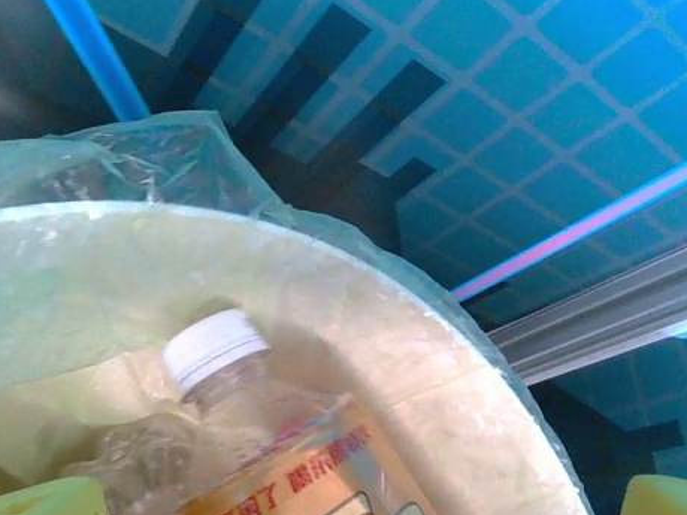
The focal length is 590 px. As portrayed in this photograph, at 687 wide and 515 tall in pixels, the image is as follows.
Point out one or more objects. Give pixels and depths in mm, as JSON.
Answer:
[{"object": "bin", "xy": [472, 417], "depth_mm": 196}, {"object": "white-capped bottle", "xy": [308, 506], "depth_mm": 145}]

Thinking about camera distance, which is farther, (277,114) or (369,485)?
(277,114)

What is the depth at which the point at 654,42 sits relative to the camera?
0.803 feet

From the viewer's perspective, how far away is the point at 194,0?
239mm

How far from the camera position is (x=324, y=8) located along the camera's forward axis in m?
0.240

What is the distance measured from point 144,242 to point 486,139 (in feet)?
0.655

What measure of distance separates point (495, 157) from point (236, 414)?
20.1 cm

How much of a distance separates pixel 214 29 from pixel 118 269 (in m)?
0.140

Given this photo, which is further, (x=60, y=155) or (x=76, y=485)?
(x=60, y=155)

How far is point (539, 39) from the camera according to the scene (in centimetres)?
24.7

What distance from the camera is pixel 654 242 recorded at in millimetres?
356

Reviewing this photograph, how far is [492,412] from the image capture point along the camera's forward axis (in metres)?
0.192

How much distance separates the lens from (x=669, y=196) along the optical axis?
32.1 centimetres

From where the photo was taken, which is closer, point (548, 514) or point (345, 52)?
point (548, 514)

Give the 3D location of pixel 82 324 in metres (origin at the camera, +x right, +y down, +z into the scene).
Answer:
(-0.073, 0.019, 0.164)

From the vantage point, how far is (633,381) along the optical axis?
38.4cm

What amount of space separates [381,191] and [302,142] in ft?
0.183

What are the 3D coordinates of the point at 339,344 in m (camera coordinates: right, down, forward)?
(-0.001, 0.029, 0.195)
